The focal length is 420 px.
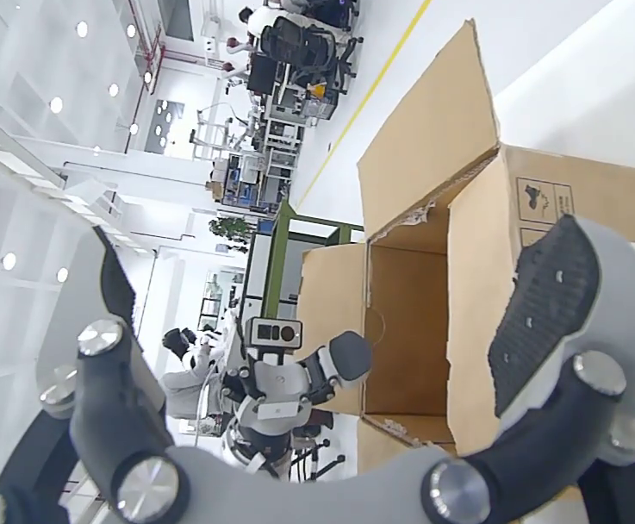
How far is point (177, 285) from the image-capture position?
22.301 ft

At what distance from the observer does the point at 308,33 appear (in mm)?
4167

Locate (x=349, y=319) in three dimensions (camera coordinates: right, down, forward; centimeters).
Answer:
(4.0, 8.1, 60.7)

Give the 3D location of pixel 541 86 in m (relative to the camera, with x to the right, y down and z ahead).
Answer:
(0.270, -0.211, 0.466)

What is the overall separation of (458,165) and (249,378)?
27.1 centimetres

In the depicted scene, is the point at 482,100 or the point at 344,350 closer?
the point at 482,100

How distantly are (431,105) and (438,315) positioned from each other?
0.307 m

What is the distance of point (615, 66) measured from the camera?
364mm

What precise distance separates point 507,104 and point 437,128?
0.243 meters

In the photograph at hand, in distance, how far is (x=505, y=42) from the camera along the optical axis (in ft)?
5.379

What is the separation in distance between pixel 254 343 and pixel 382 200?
0.746ft

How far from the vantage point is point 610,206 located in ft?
0.956

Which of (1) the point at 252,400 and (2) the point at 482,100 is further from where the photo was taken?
(1) the point at 252,400

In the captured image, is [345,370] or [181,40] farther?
[181,40]

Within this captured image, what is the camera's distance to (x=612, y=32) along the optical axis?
0.364 meters

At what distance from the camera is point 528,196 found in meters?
0.277

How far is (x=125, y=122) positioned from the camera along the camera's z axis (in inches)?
241.48
